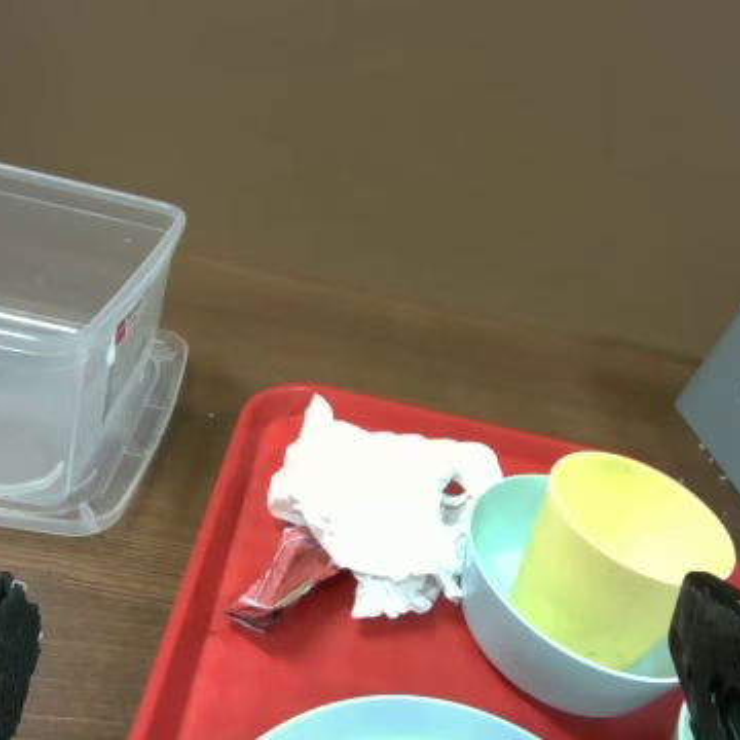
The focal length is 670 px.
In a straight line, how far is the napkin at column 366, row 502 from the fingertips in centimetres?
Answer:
22.9 cm.
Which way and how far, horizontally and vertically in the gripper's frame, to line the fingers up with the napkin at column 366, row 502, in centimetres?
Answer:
Right: 0.6 cm, down: 12.6 cm.
